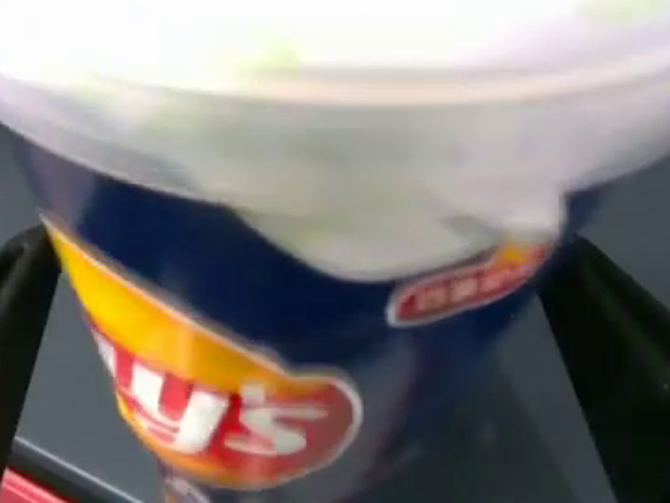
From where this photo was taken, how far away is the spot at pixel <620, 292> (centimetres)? 10.7 cm
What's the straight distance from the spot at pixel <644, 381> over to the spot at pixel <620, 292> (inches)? 0.7 in
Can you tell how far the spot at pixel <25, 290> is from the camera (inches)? 3.8 in
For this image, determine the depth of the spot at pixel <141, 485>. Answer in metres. 0.207 m
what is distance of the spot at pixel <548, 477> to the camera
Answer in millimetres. 233 mm
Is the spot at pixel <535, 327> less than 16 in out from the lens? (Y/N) Y
